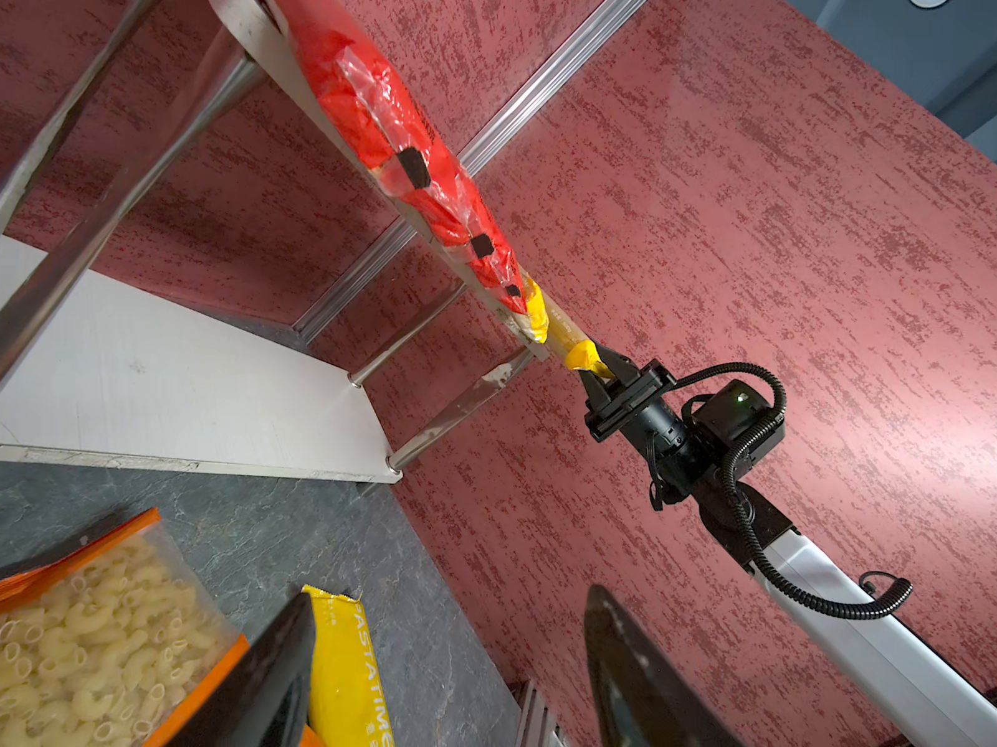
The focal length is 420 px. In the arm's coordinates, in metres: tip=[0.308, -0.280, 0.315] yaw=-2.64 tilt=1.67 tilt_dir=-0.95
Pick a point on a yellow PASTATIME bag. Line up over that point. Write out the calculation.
Yellow PASTATIME bag: at (348, 709)
Spot straight below the gripper: below the image
Gap right in the image ≈ 0.173 m
Gap up in the image ≈ 0.204 m
Image right, in the arm's axes = (cos(yaw), sin(yaw)) = (cos(-2.64), sin(-2.64)) = (-0.877, -0.481)
Image up, in the arm's axes = (-sin(yaw), cos(yaw)) = (0.481, -0.877)
Move = gap right × image right + gap up × image up = 0.173 × (-0.877, -0.481) + 0.204 × (0.481, -0.877) = (-0.054, -0.262) m
New position = tip + move = (0.308, -0.280) + (-0.054, -0.262) = (0.254, -0.542) m
Length of the move = √((-0.054)² + (-0.262)²) = 0.268 m
Lined up before moving (within 0.02 m)? 0.268 ≥ 0.02, so no
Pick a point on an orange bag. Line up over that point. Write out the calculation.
Orange bag: at (90, 649)
Spot straight below the gripper: below the image
Gap right in the image ≈ -0.032 m
Gap up in the image ≈ 0.125 m
Image right, in the arm's axes = (cos(yaw), sin(yaw)) = (cos(-2.64), sin(-2.64)) = (-0.877, -0.481)
Image up, in the arm's axes = (-sin(yaw), cos(yaw)) = (0.481, -0.877)
Move = gap right × image right + gap up × image up = -0.032 × (-0.877, -0.481) + 0.125 × (0.481, -0.877) = (0.088, -0.094) m
New position = tip + move = (0.308, -0.280) + (0.088, -0.094) = (0.396, -0.374) m
Length of the move = √(0.088² + (-0.094)²) = 0.129 m
Lined up before moving (within 0.02 m)? 0.129 ≥ 0.02, so no
